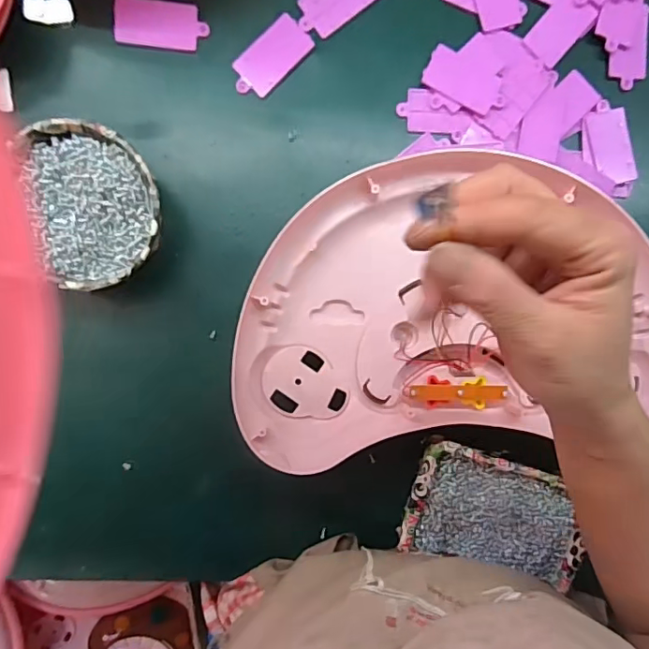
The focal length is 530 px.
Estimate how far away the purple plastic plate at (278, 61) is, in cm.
41.4
